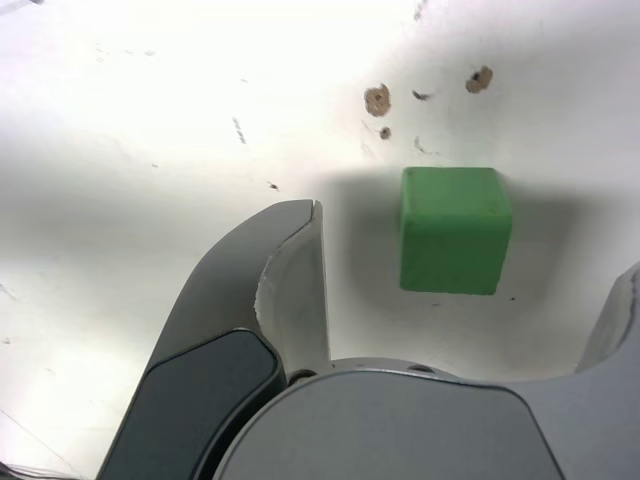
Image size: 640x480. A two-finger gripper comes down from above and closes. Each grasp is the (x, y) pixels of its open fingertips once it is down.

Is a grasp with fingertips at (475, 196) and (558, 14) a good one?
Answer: No

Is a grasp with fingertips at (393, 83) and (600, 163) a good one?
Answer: No

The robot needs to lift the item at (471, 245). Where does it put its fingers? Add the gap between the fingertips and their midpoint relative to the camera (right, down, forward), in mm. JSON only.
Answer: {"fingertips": [[374, 213], [516, 218]], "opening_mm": 61, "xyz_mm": [56, -11, 173]}

